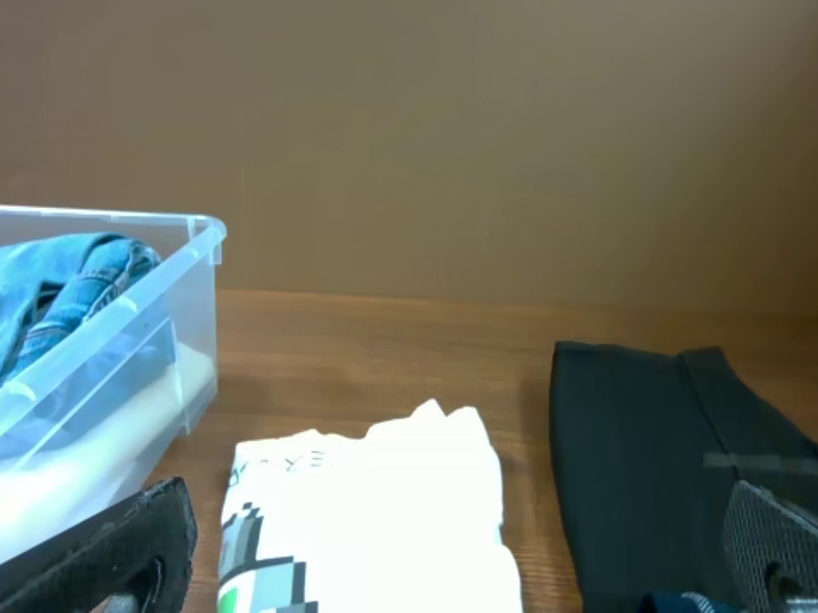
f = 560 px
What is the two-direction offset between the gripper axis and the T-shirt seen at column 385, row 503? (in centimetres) 5.0 left, 15.6 down
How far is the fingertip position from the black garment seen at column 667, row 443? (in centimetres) 29.3
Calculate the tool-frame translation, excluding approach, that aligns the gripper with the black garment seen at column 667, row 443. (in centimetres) 12.3 right, 15.7 down
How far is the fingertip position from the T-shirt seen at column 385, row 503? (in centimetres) 22.9
